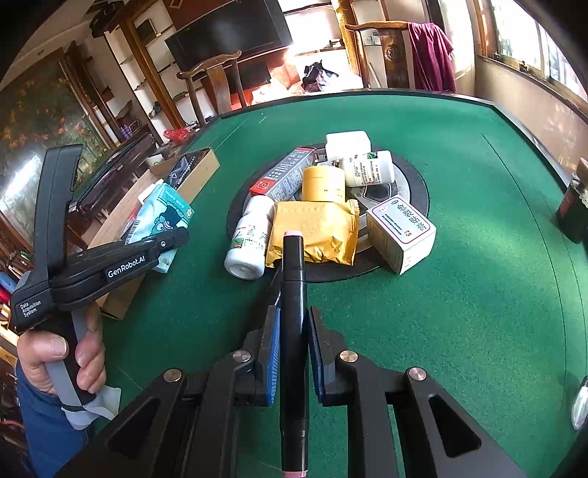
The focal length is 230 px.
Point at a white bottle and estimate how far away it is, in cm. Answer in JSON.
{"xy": [246, 256], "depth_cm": 17.7}
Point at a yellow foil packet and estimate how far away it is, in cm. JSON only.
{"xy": [329, 226], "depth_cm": 17.8}
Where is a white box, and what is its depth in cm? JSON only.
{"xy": [403, 236], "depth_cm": 14.2}
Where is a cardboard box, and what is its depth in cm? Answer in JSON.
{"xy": [115, 304], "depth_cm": 20.9}
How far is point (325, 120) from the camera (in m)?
0.376
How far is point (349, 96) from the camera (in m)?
0.455
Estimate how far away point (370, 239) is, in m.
0.186
